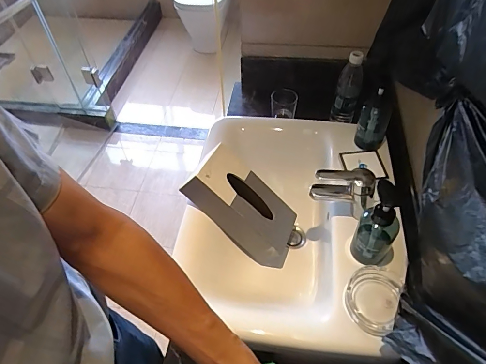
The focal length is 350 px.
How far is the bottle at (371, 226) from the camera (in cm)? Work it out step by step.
Edges: (395, 186), (358, 262)
Physical size ≈ 14.1 cm
Size in the image = √((395 - 358)² + (262 - 186)²) = 85 px
Distance from the camera = focal length × physical size / size in the image = 350 × 14.1 / 85 = 58.1 cm
